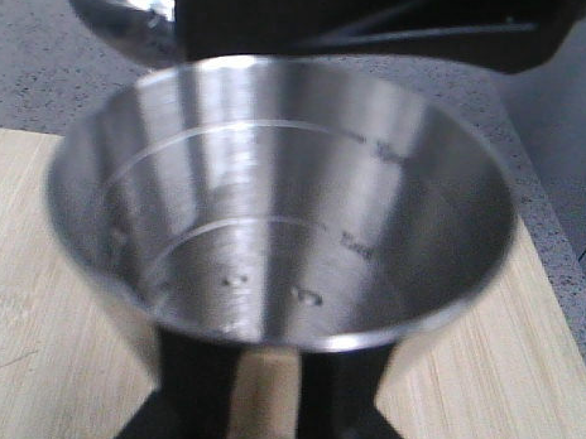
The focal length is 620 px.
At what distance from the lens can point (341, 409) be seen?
6.6 cm

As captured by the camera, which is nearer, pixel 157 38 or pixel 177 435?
pixel 177 435

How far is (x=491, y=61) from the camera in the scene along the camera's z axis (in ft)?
0.425

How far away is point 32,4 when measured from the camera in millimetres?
420

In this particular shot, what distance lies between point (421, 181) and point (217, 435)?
4.3cm

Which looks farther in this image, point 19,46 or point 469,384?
point 19,46

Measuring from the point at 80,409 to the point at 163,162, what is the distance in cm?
13.6

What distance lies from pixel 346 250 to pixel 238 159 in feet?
0.080

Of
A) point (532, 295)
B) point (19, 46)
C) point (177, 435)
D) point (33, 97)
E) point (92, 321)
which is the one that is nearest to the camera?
point (177, 435)

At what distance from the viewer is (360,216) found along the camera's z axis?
9.6 centimetres

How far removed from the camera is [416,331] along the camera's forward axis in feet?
0.181

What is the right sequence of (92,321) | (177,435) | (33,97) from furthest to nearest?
(33,97), (92,321), (177,435)

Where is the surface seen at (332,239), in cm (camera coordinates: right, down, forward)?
(0.6, 0.3, 10.2)

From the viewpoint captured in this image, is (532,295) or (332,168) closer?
(332,168)

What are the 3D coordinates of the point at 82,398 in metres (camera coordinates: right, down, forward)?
(-0.067, 0.057, 0.197)

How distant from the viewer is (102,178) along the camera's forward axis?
0.257 ft

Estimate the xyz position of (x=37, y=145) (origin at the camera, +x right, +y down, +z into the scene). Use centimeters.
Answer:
(-11.8, -3.4, 28.3)

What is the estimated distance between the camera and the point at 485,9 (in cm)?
12.3

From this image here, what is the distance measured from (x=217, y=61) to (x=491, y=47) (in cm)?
6.5

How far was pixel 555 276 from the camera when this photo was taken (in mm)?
307

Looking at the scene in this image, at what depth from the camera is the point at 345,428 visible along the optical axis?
0.074 metres

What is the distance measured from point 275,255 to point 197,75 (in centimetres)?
3.2

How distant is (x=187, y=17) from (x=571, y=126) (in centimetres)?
86.0
